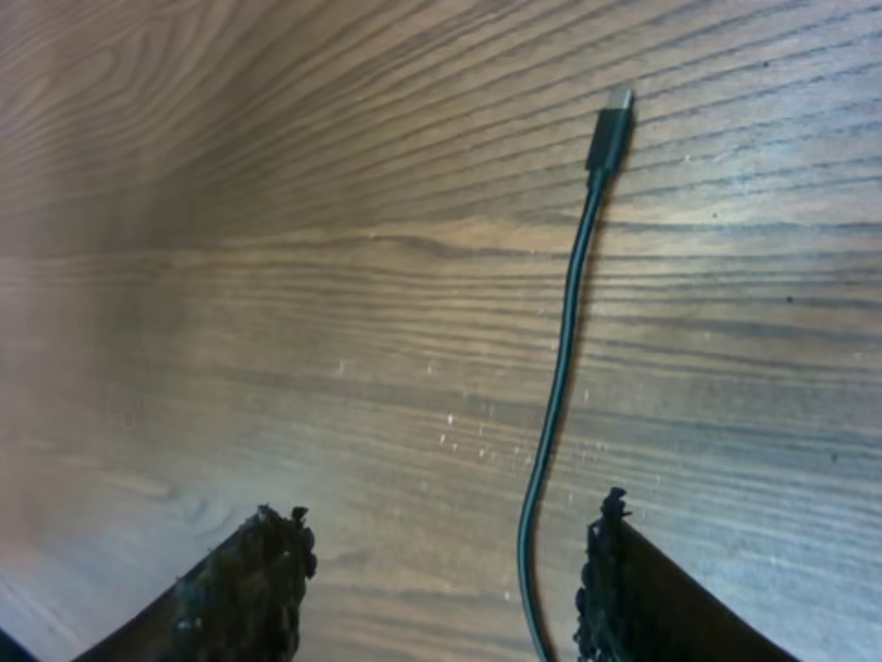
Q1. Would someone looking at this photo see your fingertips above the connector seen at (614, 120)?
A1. no

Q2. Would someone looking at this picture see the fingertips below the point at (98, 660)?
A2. no

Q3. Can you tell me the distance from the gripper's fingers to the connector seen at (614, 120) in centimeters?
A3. 14.8

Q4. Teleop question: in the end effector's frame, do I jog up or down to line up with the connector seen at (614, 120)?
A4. up

